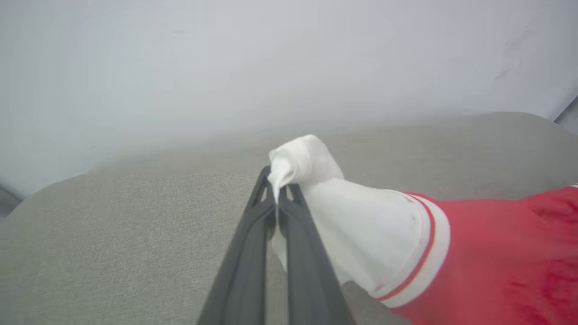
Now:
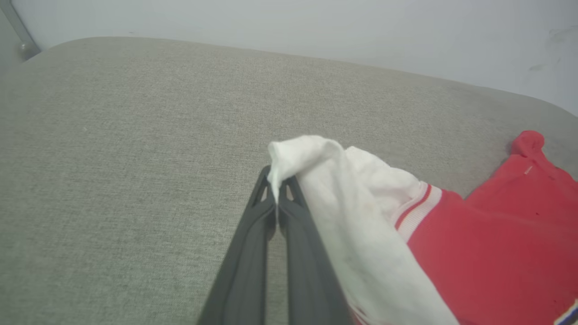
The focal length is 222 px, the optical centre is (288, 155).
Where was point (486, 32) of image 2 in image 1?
[452, 62]
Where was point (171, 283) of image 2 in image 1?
out of view
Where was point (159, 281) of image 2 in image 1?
out of view
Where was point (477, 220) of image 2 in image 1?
out of view
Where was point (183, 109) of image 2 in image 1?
[168, 308]
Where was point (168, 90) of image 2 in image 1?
[146, 277]
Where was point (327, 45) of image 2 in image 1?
[298, 112]
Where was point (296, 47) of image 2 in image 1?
[268, 121]
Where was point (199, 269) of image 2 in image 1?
out of view
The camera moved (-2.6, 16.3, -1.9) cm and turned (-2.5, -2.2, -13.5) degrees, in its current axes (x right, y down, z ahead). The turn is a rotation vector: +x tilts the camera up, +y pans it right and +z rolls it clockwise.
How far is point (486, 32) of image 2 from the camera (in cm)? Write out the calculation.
Same point in image 1: (452, 62)
Lens distortion: too large to triangulate
Estimated depth ≈ 54.5 cm
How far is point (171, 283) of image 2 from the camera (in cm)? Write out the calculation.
Same point in image 1: out of view, so can't triangulate
Estimated depth ≈ 14.2 cm
